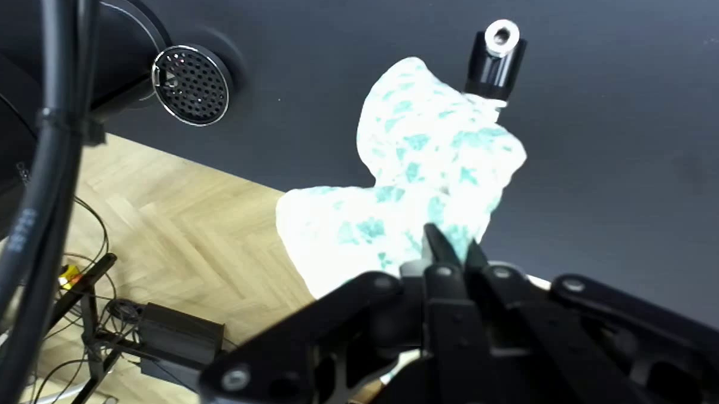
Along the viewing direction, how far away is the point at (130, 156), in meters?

1.563 m.

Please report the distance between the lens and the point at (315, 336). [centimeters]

9.8 cm.

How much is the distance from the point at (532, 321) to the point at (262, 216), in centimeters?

157.3 cm.

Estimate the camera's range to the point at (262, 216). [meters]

1.620 m.

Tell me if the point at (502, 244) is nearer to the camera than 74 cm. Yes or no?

Yes.

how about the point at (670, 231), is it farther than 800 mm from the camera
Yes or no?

No.

